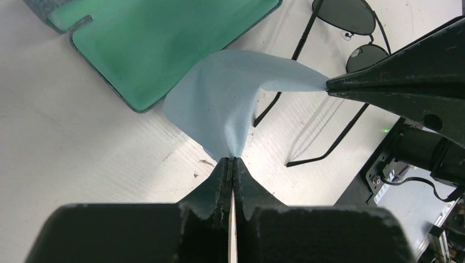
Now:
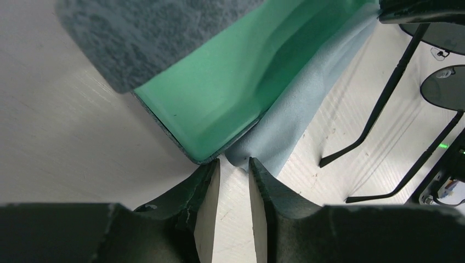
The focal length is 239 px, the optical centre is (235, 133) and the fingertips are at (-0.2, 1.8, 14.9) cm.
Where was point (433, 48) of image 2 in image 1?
[341, 31]
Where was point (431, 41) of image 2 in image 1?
[339, 24]
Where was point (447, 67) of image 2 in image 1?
[356, 47]
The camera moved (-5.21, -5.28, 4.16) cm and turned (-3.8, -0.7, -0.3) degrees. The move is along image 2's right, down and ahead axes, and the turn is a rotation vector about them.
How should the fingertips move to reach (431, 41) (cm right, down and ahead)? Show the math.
Match in image 1: (339, 24)
Lens distortion: small
With the camera's turn undone = (339, 24) rotated by (3.8, 0.7, 0.3) degrees = (347, 4)
Shift in x = 347 - 431 = -84 px
Pixels from centre = 347 - 235 = 112 px
Depth = (focal length * move right - pixels from centre * move ahead) / shift = (239 * (-5.21) - 112 * 4.16) / (-84) = (-1245.19 - 465.92) / (-84) = -1711.11 / (-84) = 20.4 cm
Right of the camera: about 17.0 cm
Down from the camera: about -8.1 cm
Offset = (right, down, depth) - fingertips = (17.0, -8.1, 20.4) - (-0.2, 1.8, 14.9) = (17.2, -9.9, 5.5) cm
Between the fingers? no
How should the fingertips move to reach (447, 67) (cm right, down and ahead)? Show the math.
Match in image 1: (356, 47)
Lens distortion: small
With the camera's turn undone = (356, 47) rotated by (3.8, 0.7, 0.3) degrees = (364, 29)
Shift in x = 364 - 447 = -83 px
Pixels from centre = 364 - 235 = 129 px
Depth = (focal length * move right - pixels from centre * move ahead) / shift = (239 * (-5.21) - 129 * 4.16) / (-83) = (-1245.19 - 536.64) / (-83) = -1781.83 / (-83) = 21.5 cm
Right of the camera: about 19.3 cm
Down from the camera: about -6.1 cm
Offset = (right, down, depth) - fingertips = (19.3, -6.1, 21.5) - (-0.2, 1.8, 14.9) = (19.5, -7.9, 6.6) cm
Between the fingers? no
